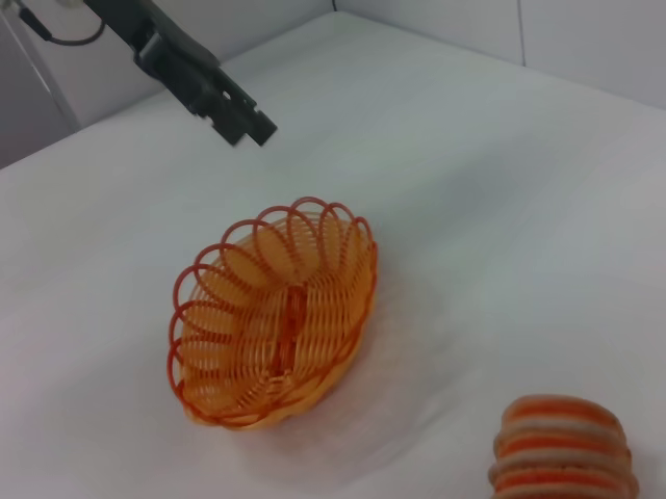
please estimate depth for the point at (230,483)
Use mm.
roughly 347 millimeters
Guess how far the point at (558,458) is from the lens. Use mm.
roughly 270 millimeters
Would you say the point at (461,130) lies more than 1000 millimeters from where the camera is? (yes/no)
no
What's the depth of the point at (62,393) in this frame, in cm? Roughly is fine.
roughly 44 centimeters
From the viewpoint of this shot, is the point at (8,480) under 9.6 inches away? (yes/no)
no
